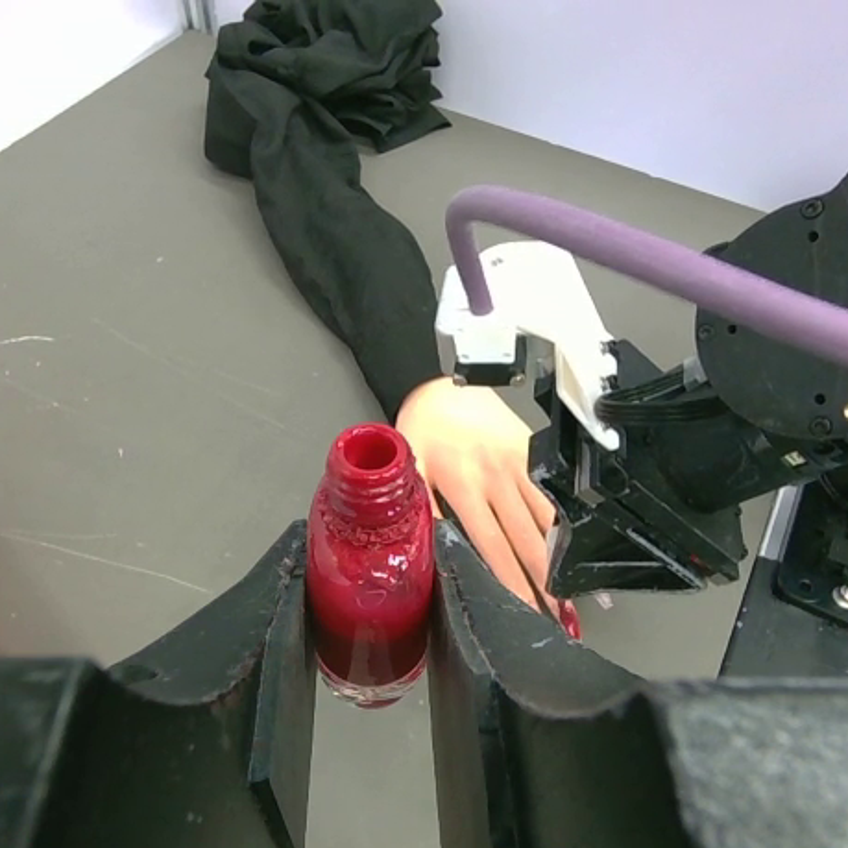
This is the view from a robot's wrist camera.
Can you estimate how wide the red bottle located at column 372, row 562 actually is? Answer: 1.9 cm.
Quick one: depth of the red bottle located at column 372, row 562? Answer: 10.2 cm.
